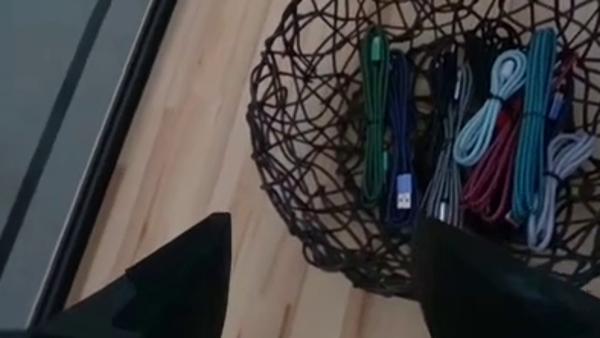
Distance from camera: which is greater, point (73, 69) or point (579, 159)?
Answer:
point (73, 69)
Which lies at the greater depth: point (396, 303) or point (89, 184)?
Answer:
point (89, 184)
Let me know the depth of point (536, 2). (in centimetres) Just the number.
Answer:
46.5
